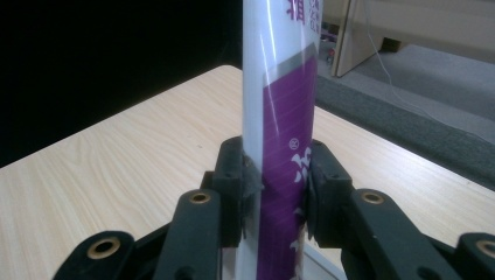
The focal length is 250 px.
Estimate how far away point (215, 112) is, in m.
0.455
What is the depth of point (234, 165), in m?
0.079
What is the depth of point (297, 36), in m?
0.073
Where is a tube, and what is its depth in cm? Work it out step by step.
Location: (283, 21)
Edge pixels: (243, 138), (310, 140)
Apparent size = sqrt((310 - 243)**2 + (140 - 138)**2) = 67 px
Physical size ~ 2.1 cm
Depth = focal length * physical size / apparent size = 250 * 2.1 / 67 = 7.8 cm
